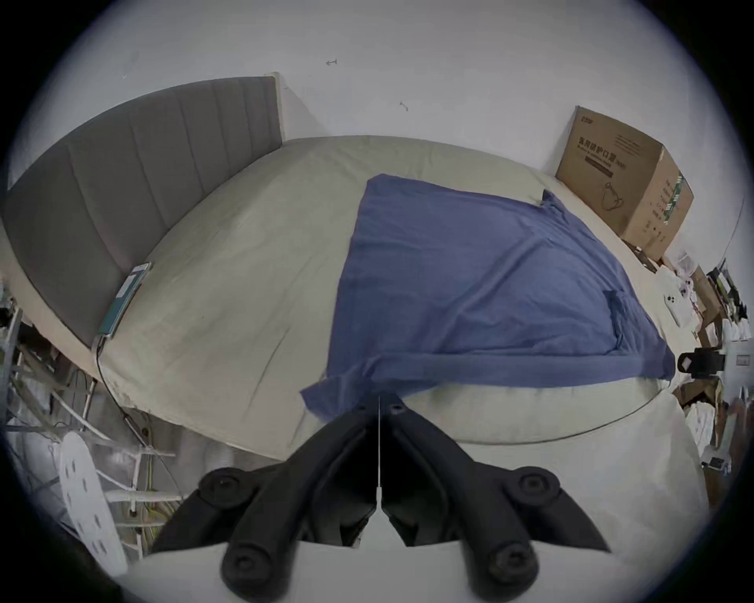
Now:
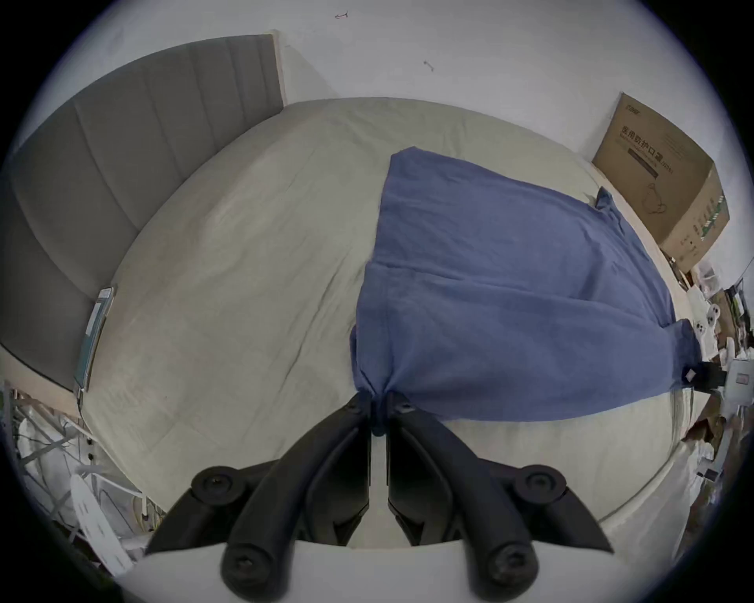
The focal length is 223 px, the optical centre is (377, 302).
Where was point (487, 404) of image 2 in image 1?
[427, 313]
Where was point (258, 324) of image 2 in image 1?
[278, 274]
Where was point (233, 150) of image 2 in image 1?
[245, 178]
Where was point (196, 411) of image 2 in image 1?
[226, 327]
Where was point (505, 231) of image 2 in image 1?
[445, 223]
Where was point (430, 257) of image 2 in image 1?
[388, 238]
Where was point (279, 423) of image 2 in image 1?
[288, 323]
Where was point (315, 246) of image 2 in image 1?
[315, 234]
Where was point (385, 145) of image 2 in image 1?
[364, 174]
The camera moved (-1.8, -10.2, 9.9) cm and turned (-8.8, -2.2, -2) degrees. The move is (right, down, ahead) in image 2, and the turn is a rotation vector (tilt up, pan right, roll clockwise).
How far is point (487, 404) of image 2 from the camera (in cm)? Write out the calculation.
Same point in image 1: (427, 313)
Lens distortion: too large to triangulate
Depth by eye ≈ 14.5 cm
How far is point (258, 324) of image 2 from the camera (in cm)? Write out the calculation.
Same point in image 1: (278, 274)
Lens distortion: too large to triangulate
Depth by eye ≈ 17.1 cm
